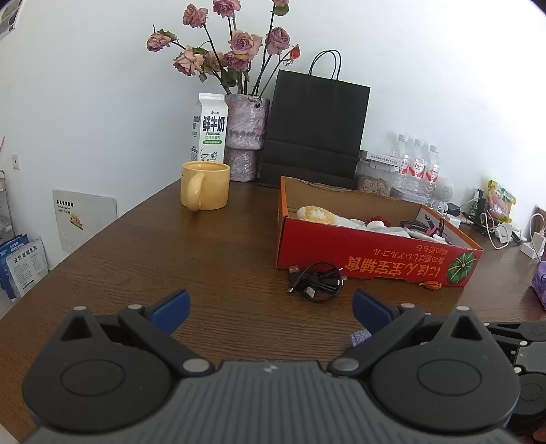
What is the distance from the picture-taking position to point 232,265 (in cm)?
31.5

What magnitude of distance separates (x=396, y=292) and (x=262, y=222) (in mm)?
256

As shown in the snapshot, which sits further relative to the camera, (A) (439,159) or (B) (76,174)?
(B) (76,174)

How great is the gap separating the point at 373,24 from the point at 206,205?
2.512 ft

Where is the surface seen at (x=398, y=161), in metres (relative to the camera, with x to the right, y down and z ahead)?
(0.320, -0.169, 0.574)

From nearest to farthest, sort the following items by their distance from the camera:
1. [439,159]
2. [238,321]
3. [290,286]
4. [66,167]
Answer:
1. [238,321]
2. [290,286]
3. [439,159]
4. [66,167]

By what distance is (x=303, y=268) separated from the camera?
315 millimetres

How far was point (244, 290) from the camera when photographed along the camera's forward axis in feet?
0.90

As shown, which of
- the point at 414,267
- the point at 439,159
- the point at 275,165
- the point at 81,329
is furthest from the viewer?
the point at 439,159

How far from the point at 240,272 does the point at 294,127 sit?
1.537ft

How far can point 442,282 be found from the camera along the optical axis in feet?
1.06

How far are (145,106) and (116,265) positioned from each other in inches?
27.19

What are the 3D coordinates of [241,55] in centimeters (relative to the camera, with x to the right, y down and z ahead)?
(-6.8, -39.4, 48.4)

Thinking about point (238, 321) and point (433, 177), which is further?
point (433, 177)

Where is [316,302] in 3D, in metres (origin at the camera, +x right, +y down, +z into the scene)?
(0.049, 0.081, 0.268)

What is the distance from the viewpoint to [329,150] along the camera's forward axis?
0.65m

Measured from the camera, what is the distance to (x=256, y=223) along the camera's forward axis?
0.45 meters

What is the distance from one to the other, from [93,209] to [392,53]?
1263mm

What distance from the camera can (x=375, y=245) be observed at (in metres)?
0.30

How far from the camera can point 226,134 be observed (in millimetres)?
638

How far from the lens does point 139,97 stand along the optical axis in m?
0.71

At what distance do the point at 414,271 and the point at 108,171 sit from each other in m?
1.01
